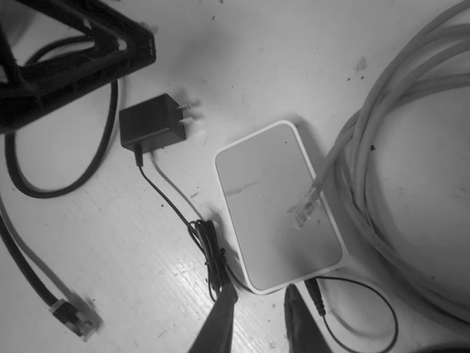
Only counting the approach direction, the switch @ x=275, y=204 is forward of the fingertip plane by 5.8 cm.
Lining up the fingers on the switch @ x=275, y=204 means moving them 1.2 cm right and 0.8 cm up.
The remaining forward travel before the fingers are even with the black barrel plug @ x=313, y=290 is 2.7 cm.
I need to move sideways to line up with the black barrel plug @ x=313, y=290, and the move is 3.7 cm right.
